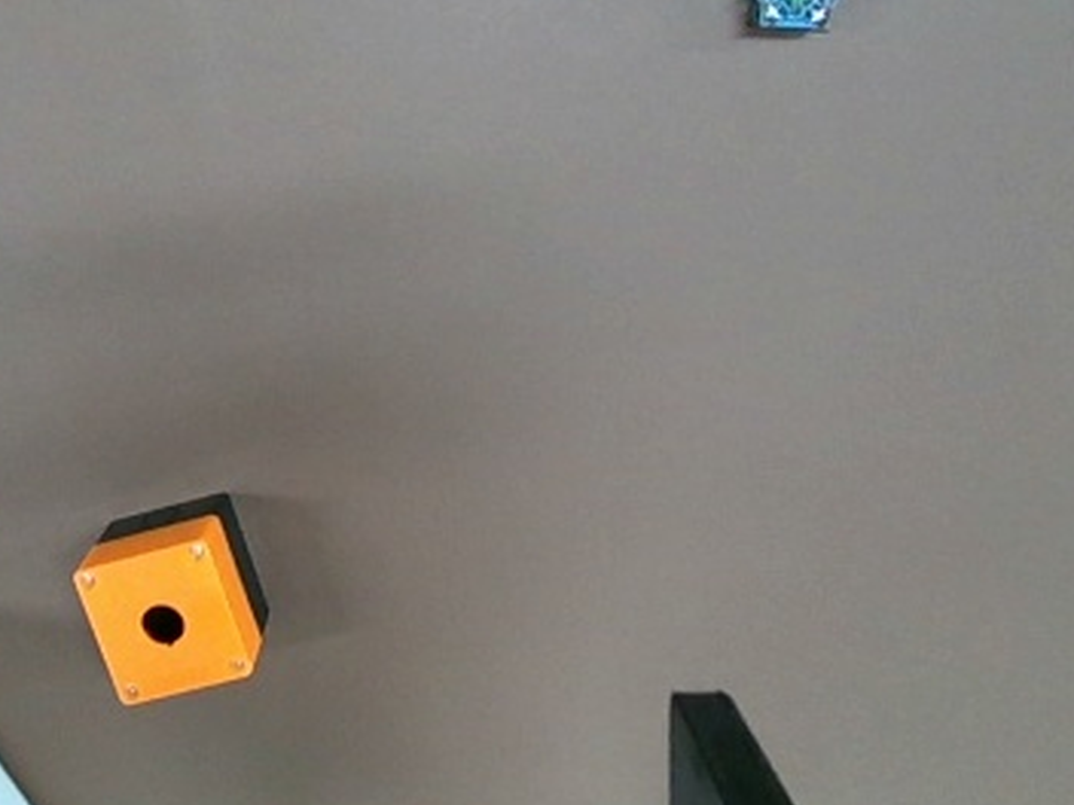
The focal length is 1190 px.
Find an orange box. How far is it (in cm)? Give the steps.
Pixel: (172, 602)
Edge pixels: (143, 512), (202, 688)
Size in pixels = √((202 − 143)² + (688 − 512)²) = 186 px
Actual size ≈ 9.9 cm
Distance = focal length × actual size / size in pixels = 1190 × 9.9 / 186 = 63.3 cm
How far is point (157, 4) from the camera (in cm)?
58.8
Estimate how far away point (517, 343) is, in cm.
61.9
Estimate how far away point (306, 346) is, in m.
0.624
